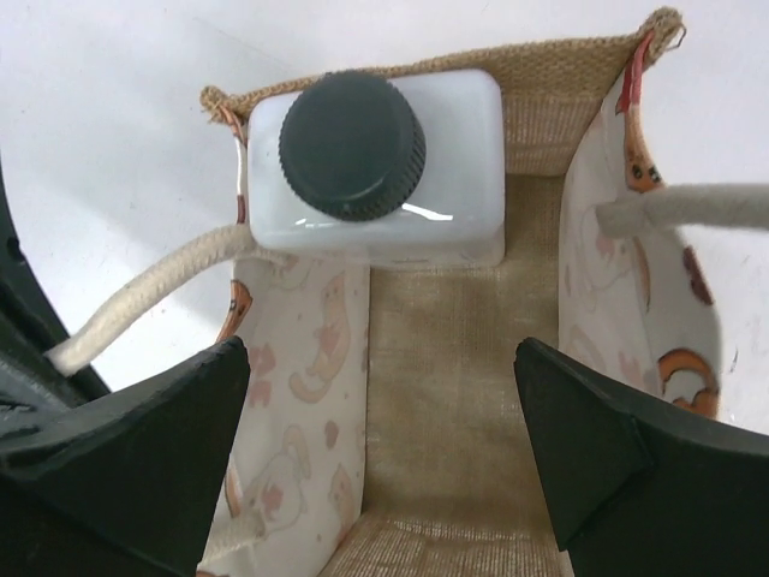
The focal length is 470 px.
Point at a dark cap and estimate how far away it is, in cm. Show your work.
Position in the image: (367, 162)
Edge pixels: (308, 89), (395, 208)
Size in the image = sqrt((395 - 308)**2 + (208 - 89)**2) = 147 px
Physical size ~ 3.6 cm
Depth = focal length * physical size / size in the image = 470 * 3.6 / 147 = 11.5 cm
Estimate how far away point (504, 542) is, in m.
0.249
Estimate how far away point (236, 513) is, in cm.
17.9
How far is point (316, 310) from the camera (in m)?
0.233
